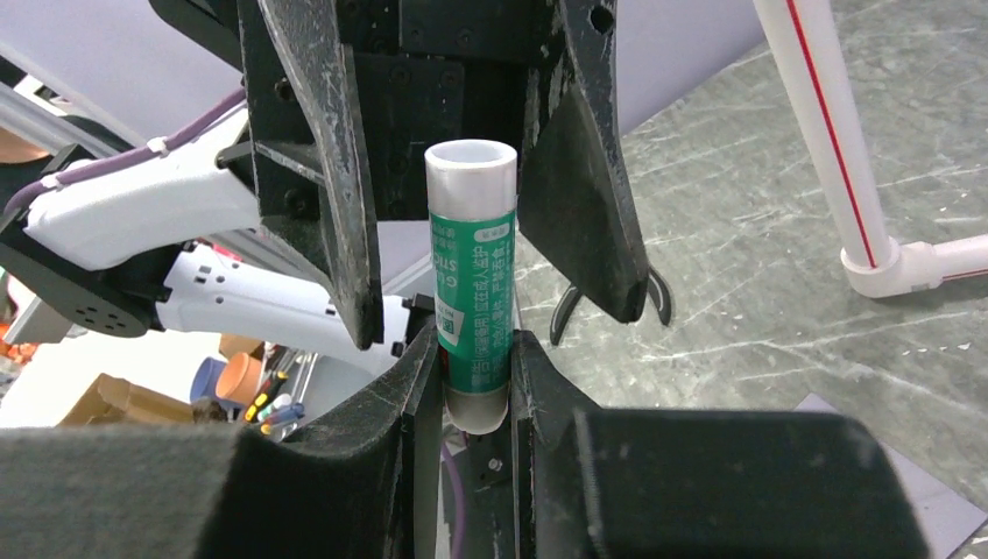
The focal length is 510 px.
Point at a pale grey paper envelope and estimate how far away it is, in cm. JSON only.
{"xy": [934, 503], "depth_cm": 3.0}
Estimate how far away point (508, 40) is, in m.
0.156
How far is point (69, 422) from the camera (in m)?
1.203
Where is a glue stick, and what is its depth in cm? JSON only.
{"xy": [471, 165], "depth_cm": 10.1}
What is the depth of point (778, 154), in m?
0.489
